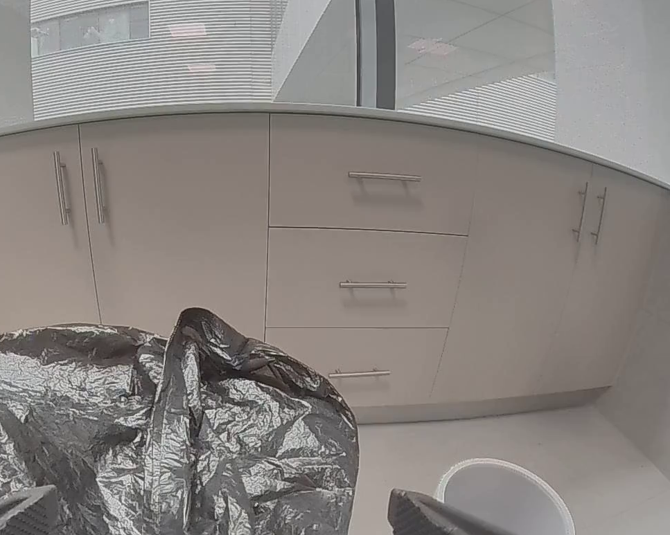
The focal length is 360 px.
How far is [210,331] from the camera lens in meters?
0.37

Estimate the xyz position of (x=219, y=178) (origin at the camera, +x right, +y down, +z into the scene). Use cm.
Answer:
(-21.4, -17.8, 66.9)

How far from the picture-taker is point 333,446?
26.7cm

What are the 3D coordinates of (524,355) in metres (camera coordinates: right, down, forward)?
(0.549, 0.227, 1.000)

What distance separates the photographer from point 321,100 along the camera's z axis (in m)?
1.19

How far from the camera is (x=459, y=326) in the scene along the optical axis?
2.981 feet

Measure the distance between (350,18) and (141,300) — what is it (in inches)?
44.76

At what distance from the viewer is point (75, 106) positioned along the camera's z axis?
974 millimetres

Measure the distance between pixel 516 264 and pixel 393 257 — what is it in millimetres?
337

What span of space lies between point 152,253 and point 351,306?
1.464 ft

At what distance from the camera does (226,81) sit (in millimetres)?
1109

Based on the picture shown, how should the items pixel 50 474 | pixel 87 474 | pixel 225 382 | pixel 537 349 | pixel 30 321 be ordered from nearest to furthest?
pixel 50 474 < pixel 87 474 < pixel 225 382 < pixel 30 321 < pixel 537 349

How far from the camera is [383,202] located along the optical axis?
76.6cm

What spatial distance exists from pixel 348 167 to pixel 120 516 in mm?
685

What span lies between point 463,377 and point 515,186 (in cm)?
49.2

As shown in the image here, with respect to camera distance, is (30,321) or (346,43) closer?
(30,321)

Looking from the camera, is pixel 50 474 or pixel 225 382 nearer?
pixel 50 474

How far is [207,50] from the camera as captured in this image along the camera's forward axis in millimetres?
1061

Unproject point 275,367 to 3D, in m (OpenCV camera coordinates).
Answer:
(-0.056, 0.097, 0.343)

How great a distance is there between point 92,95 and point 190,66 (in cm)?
35.0

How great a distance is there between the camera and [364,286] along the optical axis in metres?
0.81

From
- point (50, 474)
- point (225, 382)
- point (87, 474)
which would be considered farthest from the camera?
point (225, 382)
